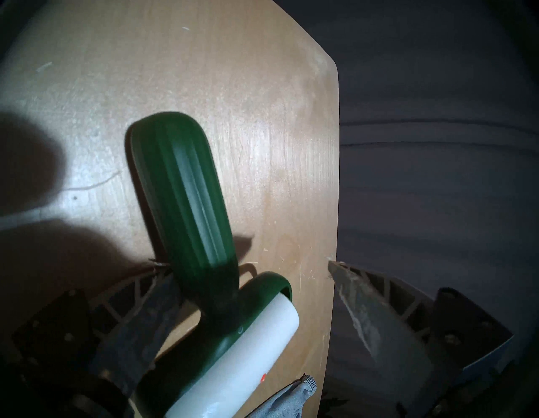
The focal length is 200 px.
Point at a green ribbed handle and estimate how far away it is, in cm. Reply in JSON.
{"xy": [171, 150], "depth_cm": 7.2}
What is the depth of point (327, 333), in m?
0.398
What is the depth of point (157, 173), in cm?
7.4
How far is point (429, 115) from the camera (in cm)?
66.5
